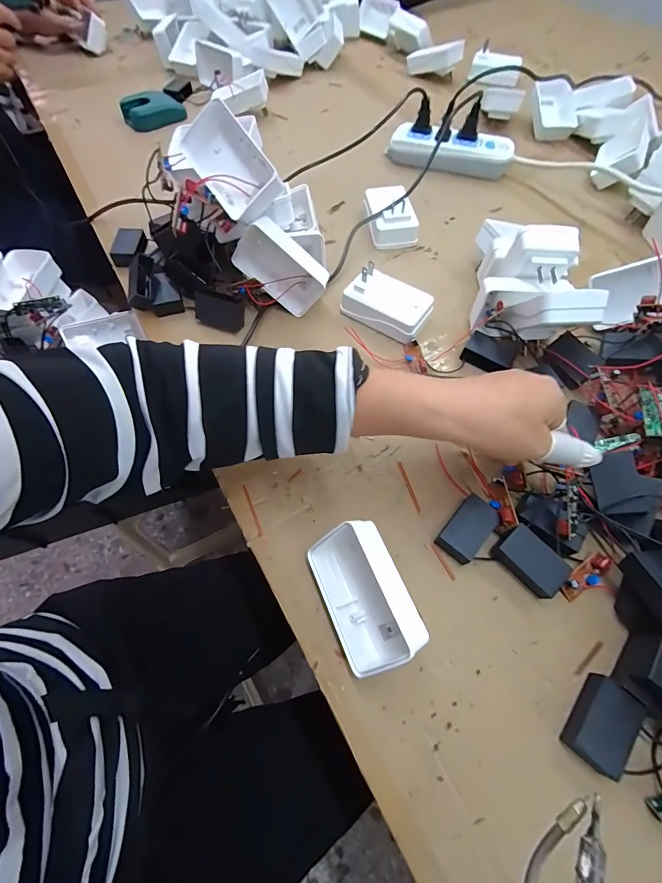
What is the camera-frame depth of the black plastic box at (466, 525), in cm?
29.9
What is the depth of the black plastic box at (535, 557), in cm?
28.5
